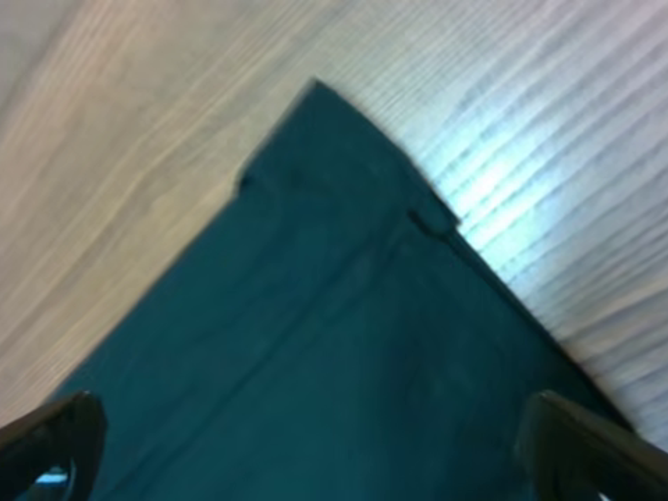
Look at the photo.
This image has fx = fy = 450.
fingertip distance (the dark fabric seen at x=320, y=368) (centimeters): 16.1
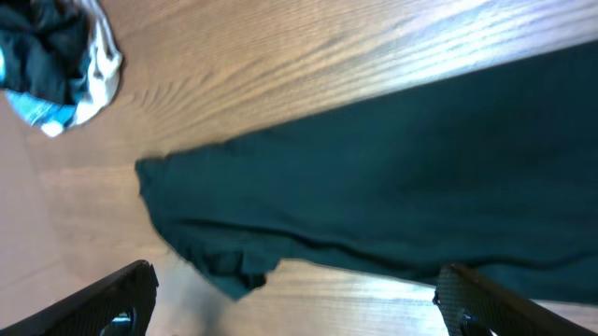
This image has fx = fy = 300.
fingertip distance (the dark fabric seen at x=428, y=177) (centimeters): 24.9
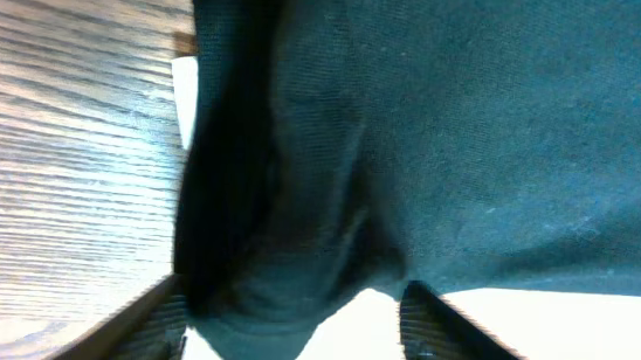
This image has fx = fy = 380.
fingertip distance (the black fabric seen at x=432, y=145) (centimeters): 5.4
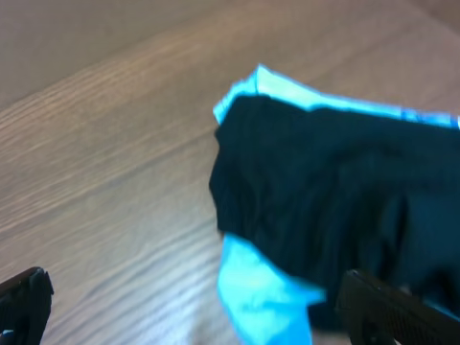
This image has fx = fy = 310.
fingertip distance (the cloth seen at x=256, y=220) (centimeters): 15.3
